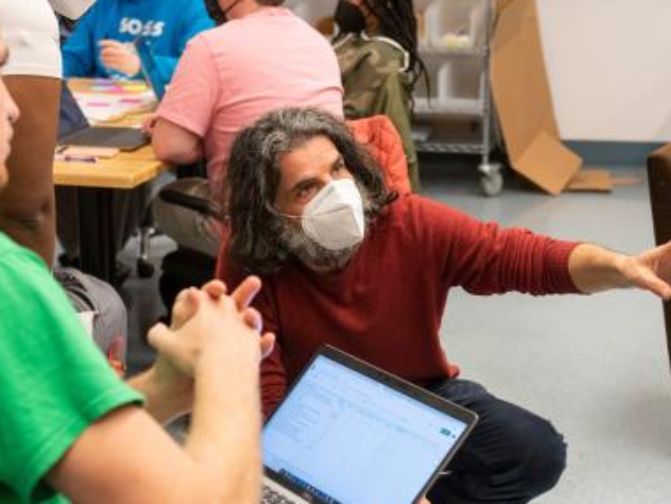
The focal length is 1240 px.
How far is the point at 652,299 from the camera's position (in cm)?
410

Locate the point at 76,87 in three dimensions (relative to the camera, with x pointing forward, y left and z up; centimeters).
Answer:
(391, 81, 51)

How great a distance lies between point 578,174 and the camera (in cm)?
580

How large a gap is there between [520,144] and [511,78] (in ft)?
0.96

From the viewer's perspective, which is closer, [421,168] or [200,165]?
[200,165]

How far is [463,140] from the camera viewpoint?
594 centimetres

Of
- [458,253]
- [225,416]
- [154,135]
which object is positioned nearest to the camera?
[225,416]

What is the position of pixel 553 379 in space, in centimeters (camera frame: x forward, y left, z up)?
(348, -61, -36)

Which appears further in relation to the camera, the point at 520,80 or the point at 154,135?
the point at 520,80

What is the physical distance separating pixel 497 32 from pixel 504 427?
136 inches

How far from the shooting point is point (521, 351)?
3.70 m

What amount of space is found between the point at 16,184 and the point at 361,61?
1.82m

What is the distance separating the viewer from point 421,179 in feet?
19.3

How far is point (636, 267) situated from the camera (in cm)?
189

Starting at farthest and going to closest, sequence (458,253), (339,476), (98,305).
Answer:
1. (98,305)
2. (458,253)
3. (339,476)

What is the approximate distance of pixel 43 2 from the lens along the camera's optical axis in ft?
7.17

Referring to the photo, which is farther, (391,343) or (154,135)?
(154,135)

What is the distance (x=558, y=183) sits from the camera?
18.4 feet

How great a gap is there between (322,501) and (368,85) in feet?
7.47

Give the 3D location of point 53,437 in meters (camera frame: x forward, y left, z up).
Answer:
(0.94, 0.21, -0.14)

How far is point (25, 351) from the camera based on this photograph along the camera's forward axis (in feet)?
3.10

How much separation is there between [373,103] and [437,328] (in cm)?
175

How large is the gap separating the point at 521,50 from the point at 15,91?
12.4 ft
